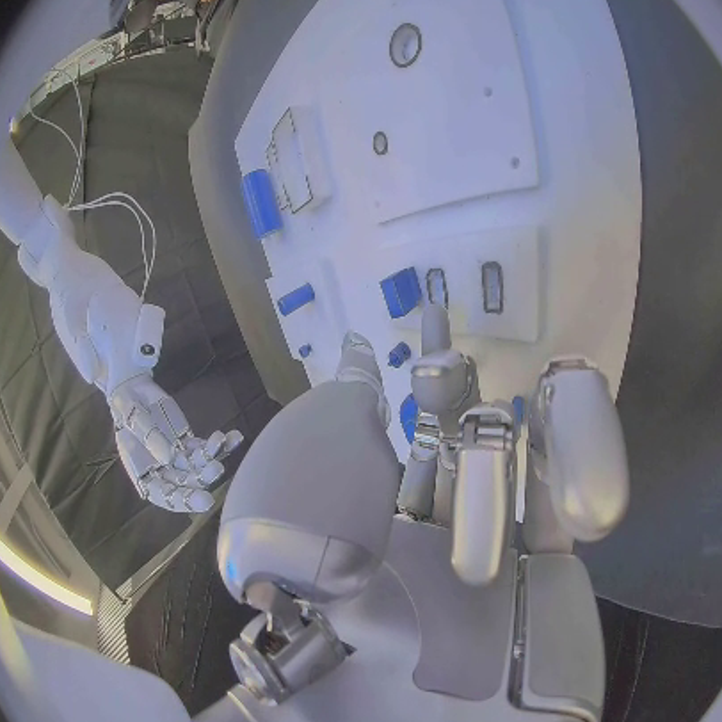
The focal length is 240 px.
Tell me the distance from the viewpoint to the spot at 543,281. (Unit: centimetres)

10.4

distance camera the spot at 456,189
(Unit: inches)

4.5

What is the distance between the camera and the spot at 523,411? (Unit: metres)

0.139

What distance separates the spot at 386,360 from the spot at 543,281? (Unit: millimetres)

153

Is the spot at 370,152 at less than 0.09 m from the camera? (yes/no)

No.

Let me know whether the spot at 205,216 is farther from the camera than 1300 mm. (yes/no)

No.

